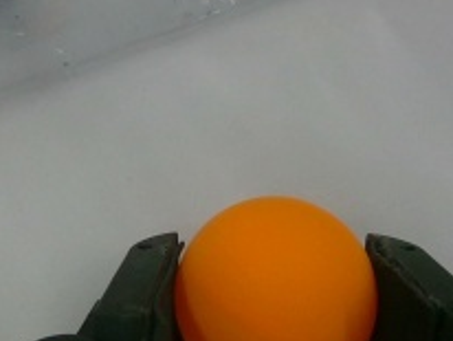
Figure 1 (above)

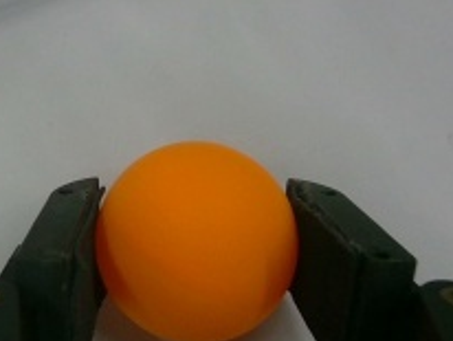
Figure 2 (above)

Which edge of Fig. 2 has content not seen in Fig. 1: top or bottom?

Bottom.

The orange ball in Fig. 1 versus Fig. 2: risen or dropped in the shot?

Dropped.

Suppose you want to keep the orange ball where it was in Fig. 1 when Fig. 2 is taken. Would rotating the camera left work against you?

No.

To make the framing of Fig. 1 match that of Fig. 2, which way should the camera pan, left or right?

Right.

